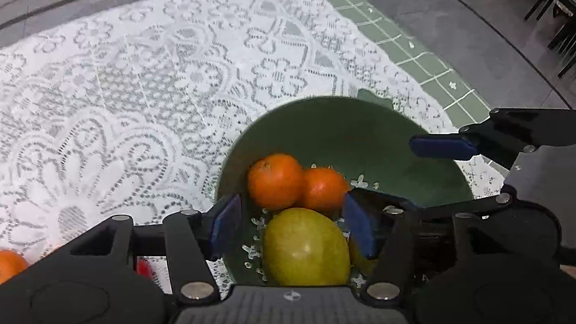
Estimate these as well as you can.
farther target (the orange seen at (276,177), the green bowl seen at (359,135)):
the green bowl
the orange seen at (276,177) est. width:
40 mm
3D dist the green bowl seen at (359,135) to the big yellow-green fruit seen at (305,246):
118 mm
